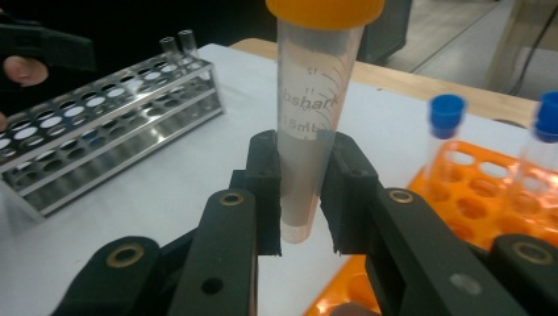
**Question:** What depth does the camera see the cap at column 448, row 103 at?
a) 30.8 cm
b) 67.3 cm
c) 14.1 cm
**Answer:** c)

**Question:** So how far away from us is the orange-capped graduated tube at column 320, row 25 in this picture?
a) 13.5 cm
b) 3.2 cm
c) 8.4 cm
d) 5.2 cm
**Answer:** d)

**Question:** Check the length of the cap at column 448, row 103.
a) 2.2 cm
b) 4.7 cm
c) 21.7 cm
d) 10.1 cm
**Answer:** a)

